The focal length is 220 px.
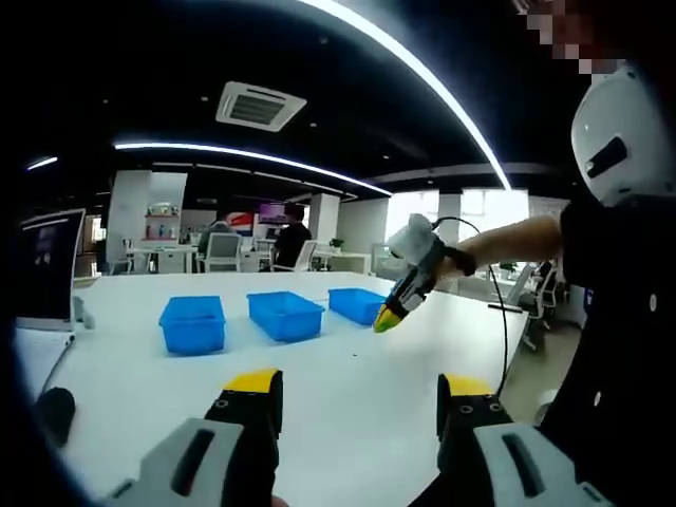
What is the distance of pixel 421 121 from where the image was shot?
7.302ft

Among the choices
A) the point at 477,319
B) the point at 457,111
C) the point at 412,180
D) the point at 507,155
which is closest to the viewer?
the point at 477,319

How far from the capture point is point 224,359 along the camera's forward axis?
0.905 feet

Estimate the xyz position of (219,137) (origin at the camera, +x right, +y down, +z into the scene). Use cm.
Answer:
(-203.0, -203.3, 252.8)

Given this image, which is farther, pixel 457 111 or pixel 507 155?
pixel 507 155

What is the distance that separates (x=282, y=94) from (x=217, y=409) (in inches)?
98.77

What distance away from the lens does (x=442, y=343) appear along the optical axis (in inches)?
16.92

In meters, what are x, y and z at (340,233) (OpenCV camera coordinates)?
(-0.249, -0.854, 5.232)

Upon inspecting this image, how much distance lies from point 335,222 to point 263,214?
1.626 m

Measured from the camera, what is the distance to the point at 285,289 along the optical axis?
2.668 feet

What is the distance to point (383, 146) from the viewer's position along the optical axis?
302.8 centimetres

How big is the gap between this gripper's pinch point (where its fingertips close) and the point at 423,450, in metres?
0.146

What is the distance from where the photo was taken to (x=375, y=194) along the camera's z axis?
15.658ft

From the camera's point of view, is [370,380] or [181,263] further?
[181,263]

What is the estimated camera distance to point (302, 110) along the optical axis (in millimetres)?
2172

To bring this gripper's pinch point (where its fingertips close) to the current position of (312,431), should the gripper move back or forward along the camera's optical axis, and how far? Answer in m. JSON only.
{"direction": "forward", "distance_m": 0.053}

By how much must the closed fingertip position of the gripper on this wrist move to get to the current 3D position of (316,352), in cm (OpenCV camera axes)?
(-5.6, 8.7, 22.8)

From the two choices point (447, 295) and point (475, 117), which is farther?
point (475, 117)

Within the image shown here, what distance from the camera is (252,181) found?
4283mm

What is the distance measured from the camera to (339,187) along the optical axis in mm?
4690

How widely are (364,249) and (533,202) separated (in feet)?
12.206

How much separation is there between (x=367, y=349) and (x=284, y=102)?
8.149 feet

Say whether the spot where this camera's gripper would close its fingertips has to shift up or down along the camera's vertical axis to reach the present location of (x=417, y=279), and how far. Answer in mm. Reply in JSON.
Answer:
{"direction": "up", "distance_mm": 35}

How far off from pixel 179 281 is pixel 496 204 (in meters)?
4.538

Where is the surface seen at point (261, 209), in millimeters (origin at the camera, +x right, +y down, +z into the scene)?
(-1862, -1253, 4242)

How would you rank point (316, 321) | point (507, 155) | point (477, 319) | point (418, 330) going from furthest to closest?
point (507, 155) → point (477, 319) → point (418, 330) → point (316, 321)

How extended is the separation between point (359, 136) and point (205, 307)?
3.144 meters
